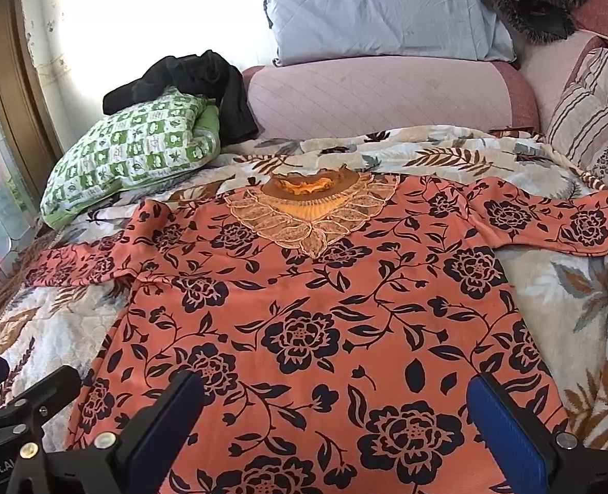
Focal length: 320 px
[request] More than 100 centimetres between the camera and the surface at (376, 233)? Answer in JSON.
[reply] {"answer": false}
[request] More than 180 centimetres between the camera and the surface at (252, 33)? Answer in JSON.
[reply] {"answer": false}
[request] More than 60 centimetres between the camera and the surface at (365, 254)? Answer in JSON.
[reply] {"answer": false}
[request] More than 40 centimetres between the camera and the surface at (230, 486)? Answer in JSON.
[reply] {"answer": false}
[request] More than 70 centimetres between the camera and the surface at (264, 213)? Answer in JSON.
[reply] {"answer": false}
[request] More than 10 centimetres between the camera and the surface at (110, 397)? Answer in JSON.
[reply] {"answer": true}
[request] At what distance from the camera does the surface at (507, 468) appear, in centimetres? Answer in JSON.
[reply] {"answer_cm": 6.1}
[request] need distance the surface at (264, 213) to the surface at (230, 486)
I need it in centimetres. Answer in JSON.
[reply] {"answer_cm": 39.1}
